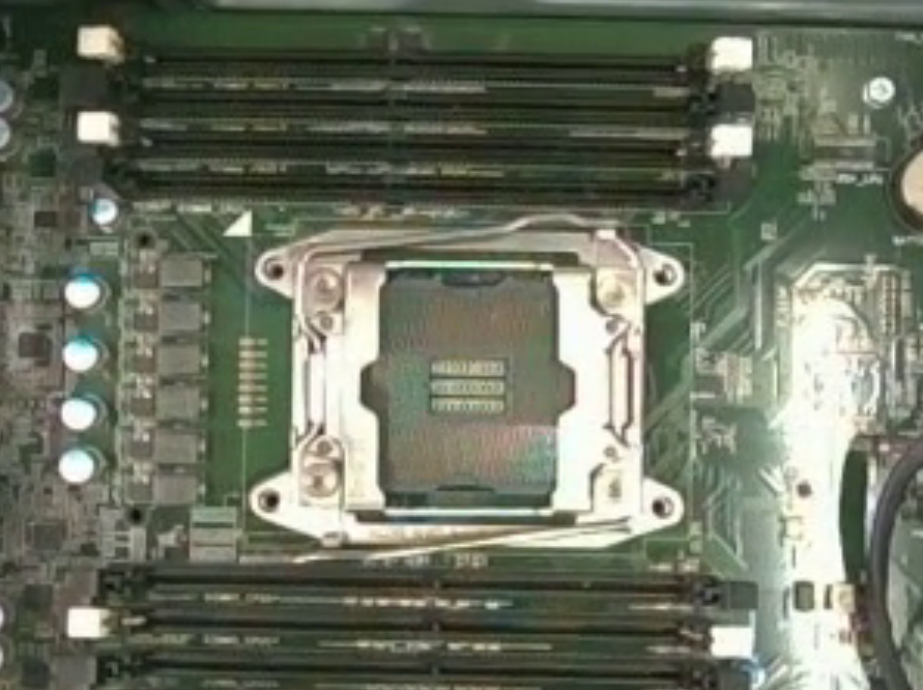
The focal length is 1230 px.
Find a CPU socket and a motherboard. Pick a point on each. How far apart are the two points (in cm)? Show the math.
CPU socket: pixel (467, 362), depth ≈ 29.8 cm
Motherboard: pixel (309, 430), depth ≈ 29.6 cm
Offset across the image ≈ 4.2 cm
Depth offset = 29.8 − 29.6 = 0.2 cm
Total distance = √(offset across the image² + depth offset²) = √(4.2² + 0.2²) = 4.2 cm
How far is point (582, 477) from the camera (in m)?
0.295
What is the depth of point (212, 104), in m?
0.301
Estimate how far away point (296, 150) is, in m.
0.301
